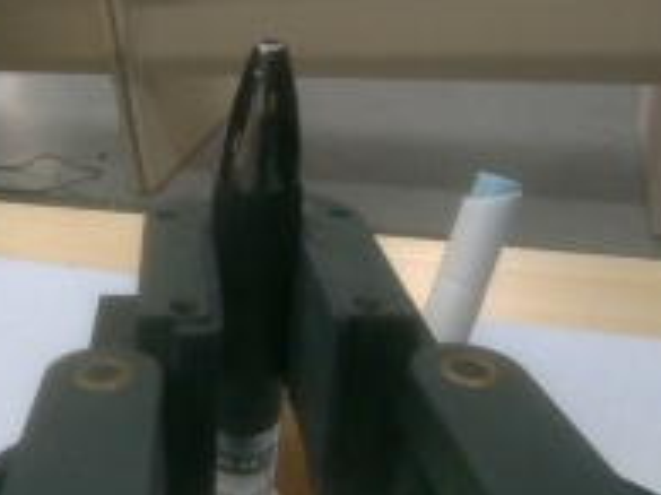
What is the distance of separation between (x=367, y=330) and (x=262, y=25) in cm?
155.1

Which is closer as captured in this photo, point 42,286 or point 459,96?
point 42,286

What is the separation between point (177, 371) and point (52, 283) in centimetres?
36.1

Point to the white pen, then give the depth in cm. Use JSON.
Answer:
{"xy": [476, 255], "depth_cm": 19.3}

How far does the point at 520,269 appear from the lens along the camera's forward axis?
0.432 metres

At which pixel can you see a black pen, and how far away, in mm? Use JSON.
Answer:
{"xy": [255, 184], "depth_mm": 89}

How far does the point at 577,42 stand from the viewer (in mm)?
1441

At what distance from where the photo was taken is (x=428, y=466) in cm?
6.9

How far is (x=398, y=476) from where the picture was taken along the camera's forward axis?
0.259ft

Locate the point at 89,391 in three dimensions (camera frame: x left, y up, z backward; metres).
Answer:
(0.022, -0.013, -0.064)

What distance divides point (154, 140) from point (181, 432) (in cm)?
182.3

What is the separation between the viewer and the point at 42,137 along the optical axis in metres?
2.180

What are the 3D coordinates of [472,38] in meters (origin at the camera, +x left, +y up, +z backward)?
(-0.265, 0.402, -1.476)

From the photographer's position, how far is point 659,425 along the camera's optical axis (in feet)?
1.034

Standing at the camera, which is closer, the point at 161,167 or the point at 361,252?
the point at 361,252

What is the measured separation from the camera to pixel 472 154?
1985 mm

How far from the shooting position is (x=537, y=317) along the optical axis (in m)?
0.400

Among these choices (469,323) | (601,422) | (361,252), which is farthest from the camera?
(601,422)

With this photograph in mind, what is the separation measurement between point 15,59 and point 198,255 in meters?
1.873
